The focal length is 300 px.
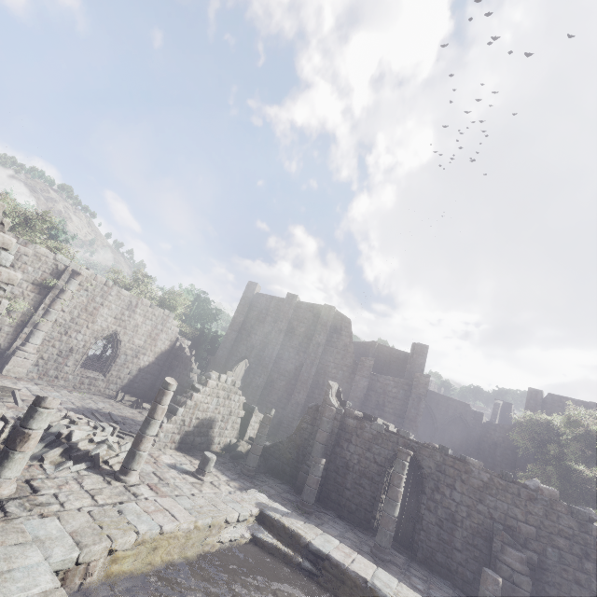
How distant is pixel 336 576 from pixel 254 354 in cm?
2293

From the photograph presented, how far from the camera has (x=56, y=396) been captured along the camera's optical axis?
15664 millimetres

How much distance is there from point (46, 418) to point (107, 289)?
14552 mm

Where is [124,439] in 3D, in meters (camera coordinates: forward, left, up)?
(12.71, 7.41, -6.02)

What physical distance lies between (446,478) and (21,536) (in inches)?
583

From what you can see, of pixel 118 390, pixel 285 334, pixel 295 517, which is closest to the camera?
pixel 295 517

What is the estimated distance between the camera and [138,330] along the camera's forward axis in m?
22.2

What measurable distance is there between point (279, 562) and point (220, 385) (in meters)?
9.02

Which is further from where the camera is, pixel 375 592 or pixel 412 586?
pixel 412 586

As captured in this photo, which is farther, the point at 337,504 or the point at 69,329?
the point at 69,329

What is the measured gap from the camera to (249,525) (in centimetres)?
1038

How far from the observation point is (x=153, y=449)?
1341 centimetres

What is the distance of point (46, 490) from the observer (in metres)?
7.75

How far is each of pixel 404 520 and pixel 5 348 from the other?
22.2 m

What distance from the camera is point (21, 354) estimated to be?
16172mm

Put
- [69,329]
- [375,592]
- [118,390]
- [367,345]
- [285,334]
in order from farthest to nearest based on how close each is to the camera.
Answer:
1. [367,345]
2. [285,334]
3. [118,390]
4. [69,329]
5. [375,592]

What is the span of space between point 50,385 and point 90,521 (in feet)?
47.5

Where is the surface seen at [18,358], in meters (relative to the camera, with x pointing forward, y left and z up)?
(16.05, 15.07, -3.23)

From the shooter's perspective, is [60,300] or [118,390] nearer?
[60,300]

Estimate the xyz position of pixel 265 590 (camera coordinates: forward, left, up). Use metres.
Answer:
(7.59, 0.84, -7.41)

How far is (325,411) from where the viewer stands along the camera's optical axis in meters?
16.7

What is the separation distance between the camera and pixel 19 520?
6391mm

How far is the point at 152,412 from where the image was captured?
10.2 meters
